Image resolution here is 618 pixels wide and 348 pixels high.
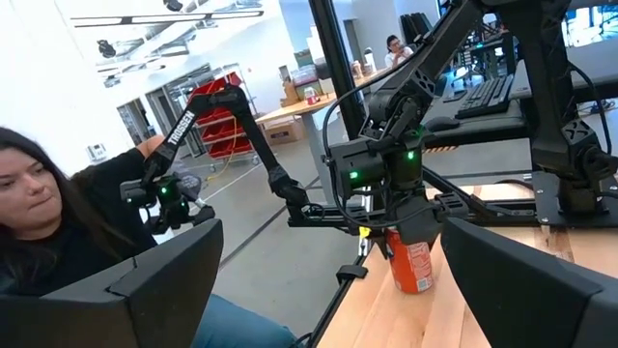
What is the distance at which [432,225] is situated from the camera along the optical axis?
0.445 metres

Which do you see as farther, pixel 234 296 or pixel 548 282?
pixel 234 296

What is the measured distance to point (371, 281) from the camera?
579 mm

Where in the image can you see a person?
(57, 241)

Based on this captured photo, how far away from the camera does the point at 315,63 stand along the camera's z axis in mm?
2846

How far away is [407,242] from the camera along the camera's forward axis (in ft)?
1.448

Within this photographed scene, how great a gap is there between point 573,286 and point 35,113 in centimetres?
277.3

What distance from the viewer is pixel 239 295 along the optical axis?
211.0 cm

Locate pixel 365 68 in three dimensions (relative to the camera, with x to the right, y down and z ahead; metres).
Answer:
(0.632, -1.133, 3.297)

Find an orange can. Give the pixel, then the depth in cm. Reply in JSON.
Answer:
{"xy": [413, 263], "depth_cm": 50.5}

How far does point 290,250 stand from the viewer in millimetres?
2427

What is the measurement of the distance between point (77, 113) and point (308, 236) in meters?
1.977

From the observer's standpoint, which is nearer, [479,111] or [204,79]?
[479,111]

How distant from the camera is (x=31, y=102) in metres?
2.066

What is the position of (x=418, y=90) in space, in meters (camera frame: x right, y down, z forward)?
(0.149, -0.112, 0.412)

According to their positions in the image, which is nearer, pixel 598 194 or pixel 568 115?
pixel 568 115

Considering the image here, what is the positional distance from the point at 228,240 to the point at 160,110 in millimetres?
3082

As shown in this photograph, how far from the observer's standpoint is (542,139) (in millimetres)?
510
